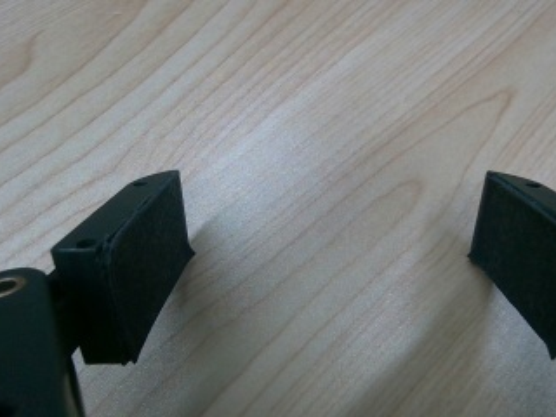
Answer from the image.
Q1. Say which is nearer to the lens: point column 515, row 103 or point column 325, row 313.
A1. point column 325, row 313

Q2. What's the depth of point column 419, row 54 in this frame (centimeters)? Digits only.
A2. 13.0

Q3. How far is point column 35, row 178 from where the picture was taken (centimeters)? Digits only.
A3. 11.8

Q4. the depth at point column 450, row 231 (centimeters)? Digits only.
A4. 10.5

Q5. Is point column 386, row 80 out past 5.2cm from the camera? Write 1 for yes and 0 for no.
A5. 1

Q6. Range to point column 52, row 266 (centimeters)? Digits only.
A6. 10.7

